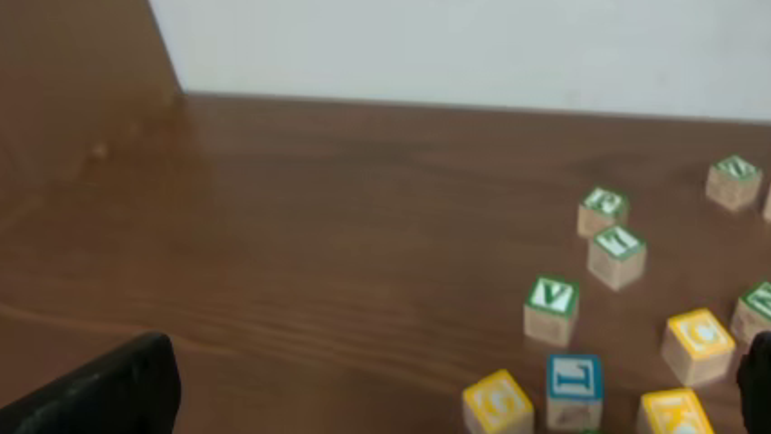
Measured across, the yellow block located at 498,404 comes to three centimetres.
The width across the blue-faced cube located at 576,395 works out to three centimetres.
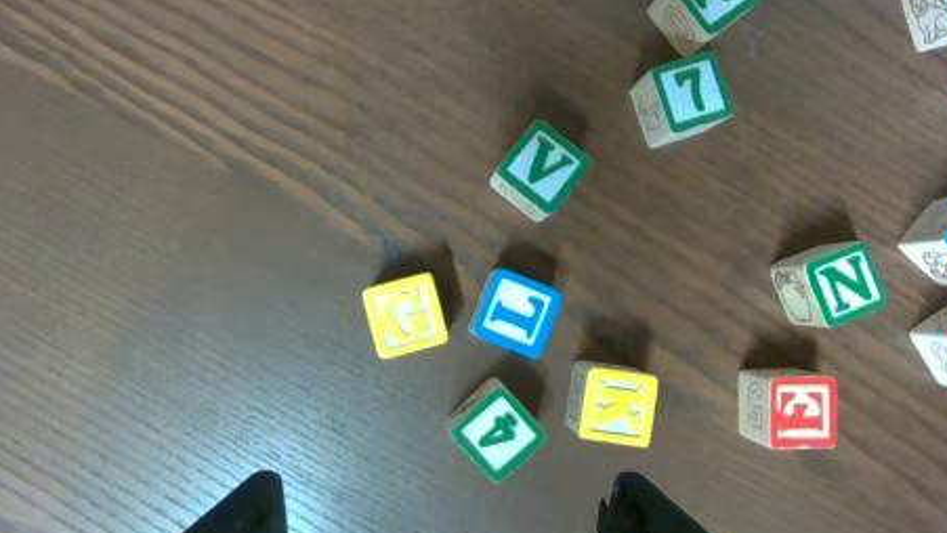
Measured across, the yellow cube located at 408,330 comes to three centimetres.
